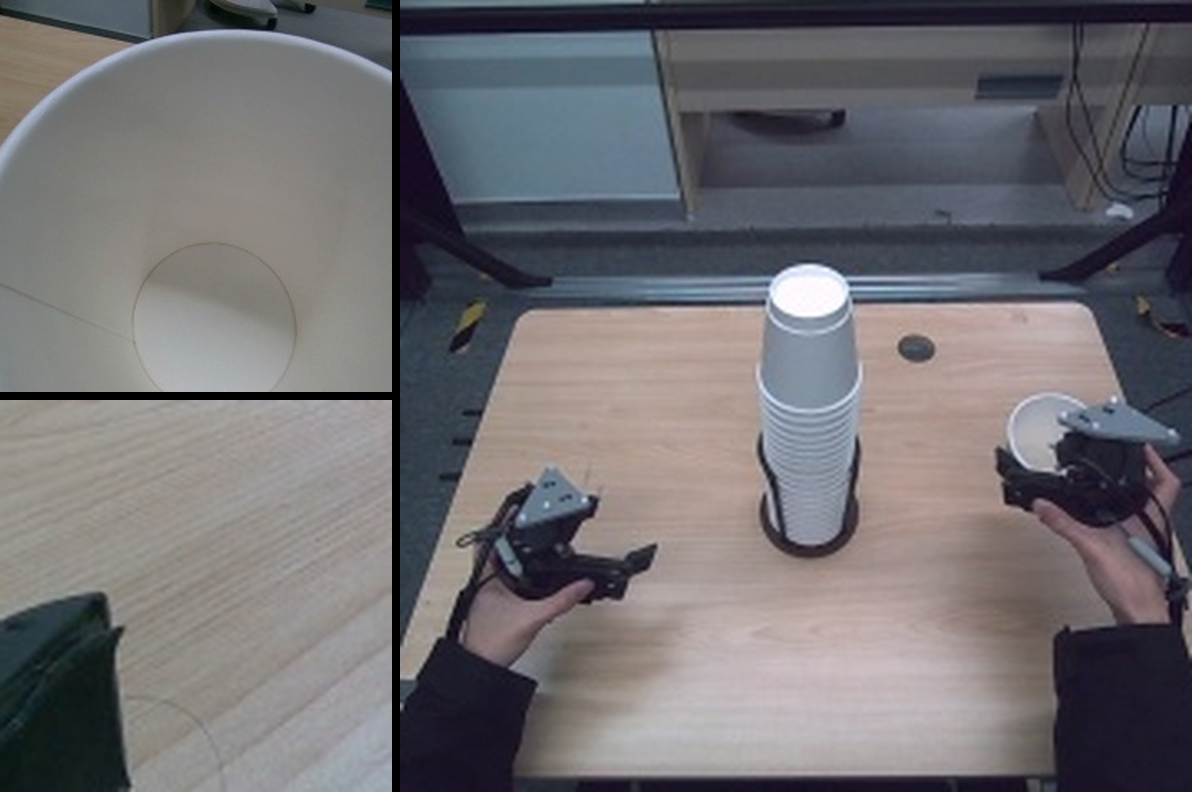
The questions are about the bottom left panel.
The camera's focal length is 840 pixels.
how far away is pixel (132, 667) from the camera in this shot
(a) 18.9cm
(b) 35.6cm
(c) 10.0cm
a
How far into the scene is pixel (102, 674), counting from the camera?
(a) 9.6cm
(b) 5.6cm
a
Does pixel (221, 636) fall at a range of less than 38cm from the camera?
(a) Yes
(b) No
a
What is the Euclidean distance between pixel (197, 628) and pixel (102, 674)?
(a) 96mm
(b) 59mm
a
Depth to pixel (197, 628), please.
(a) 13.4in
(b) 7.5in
b
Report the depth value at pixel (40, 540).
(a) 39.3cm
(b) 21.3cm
b
